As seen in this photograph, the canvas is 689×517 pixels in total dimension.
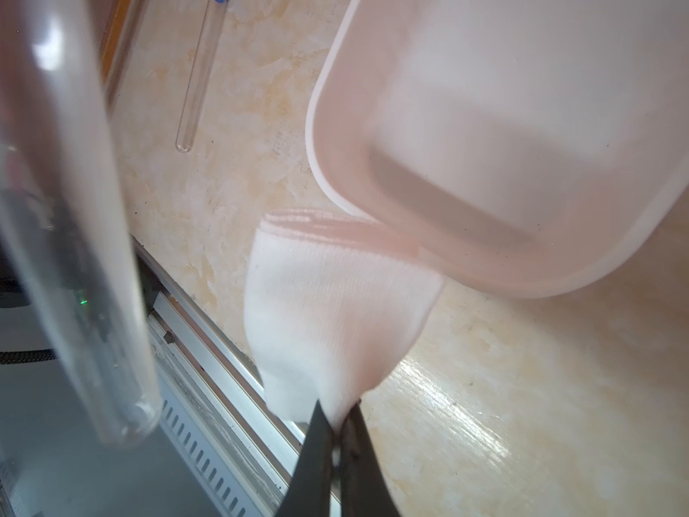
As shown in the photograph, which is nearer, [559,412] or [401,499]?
[559,412]

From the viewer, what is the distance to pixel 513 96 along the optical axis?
181mm

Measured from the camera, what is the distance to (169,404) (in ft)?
1.02

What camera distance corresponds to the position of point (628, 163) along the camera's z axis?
16.1cm

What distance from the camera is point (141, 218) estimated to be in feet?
1.07

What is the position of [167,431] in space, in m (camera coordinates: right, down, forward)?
(-0.195, 0.176, 0.314)

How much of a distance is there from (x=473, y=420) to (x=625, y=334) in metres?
0.10

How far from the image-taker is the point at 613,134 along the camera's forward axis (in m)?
0.16

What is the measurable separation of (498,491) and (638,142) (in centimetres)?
20.7

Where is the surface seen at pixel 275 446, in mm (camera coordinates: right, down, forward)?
(-63, 156, 260)

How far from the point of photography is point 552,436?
0.592 ft

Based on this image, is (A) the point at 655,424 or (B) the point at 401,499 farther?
(B) the point at 401,499

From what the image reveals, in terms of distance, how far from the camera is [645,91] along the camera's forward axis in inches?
6.21

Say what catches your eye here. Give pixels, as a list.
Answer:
- white cloth (330,313)

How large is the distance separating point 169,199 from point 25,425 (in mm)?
454

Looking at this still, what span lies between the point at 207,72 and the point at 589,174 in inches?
12.96

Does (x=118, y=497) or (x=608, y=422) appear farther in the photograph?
(x=118, y=497)

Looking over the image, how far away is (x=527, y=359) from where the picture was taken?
184 millimetres
